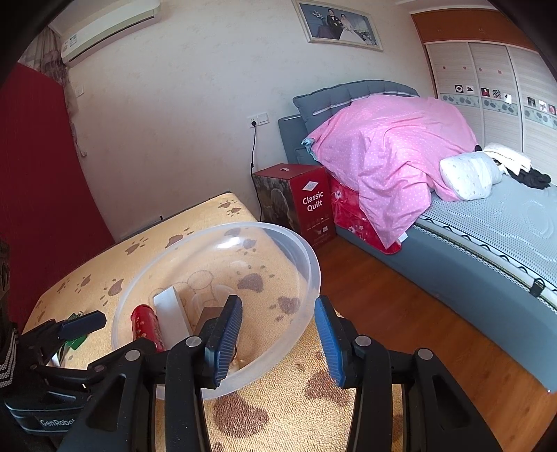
**If I'm looking through this camera, how far away is point <190, 341>? In m, please. Reply in plain English.**
It's 0.076 m away.

**From where this photo was taken, how far away is the pink quilt at <393, 156>? In m, please. Reply in plain English.**
Roughly 0.805 m.

**Depth of the wooden floor at <400, 295> from the viewer? In m, please. Reply in plain English.**
The depth is 0.936 m.

**How far back from point <104, 173> is point <261, 88> along the optical axis? In m, please. Reply in plain English.**
Something like 0.236 m.

**Find the depth of the red box at <306, 201>. In m, please. Reply in plain English.**
Around 1.266 m.

**Quick one: depth of the red tube at <146, 327>? In m, please. Reply in plain English.**
The camera is 0.159 m from the red tube at <146, 327>.

**Distance of point <325, 385> from the lens? In m, please. Reply in plain English.**
Maybe 0.124 m.

